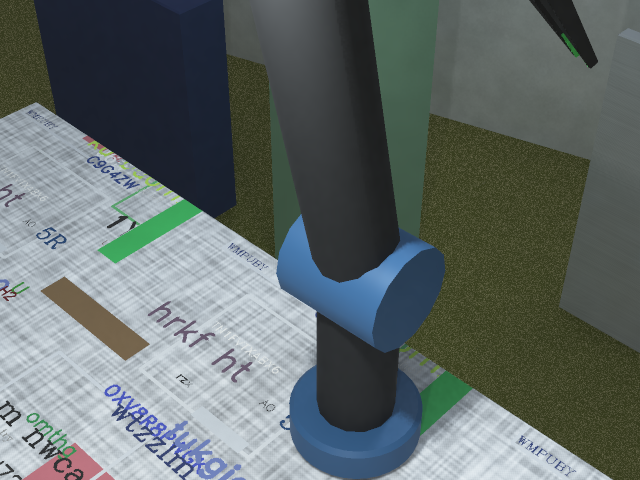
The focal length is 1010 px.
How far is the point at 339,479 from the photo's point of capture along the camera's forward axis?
2.752 ft

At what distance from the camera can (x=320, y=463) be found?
0.835m

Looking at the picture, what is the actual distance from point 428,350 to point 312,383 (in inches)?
54.17

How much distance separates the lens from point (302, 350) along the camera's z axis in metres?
0.950

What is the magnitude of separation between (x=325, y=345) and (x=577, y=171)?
6.800 feet

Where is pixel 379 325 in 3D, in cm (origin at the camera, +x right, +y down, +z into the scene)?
(4.2, 6.1, 71.7)

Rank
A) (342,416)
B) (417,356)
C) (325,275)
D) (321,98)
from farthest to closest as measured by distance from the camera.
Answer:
(417,356)
(342,416)
(325,275)
(321,98)

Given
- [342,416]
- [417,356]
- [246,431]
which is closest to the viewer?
[342,416]

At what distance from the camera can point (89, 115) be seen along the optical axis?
2.669 meters

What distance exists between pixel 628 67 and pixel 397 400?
48.52 inches

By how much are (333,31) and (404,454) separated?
0.416 metres

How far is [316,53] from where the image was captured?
55.8 cm

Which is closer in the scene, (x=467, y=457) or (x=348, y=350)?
(x=348, y=350)

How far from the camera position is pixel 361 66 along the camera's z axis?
58.0 cm

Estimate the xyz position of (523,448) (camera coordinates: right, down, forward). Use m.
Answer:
(0.174, 0.178, 0.863)

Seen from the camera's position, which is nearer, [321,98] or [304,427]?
[321,98]

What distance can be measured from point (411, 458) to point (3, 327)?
411mm

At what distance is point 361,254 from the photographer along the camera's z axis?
69.5cm

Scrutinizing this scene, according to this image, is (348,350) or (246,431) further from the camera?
(246,431)

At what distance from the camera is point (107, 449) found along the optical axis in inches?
33.93

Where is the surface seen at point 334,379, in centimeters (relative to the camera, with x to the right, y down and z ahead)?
(1.1, 11.0, 80.0)

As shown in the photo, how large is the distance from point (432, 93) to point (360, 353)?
7.212 ft

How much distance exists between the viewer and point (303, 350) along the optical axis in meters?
0.950
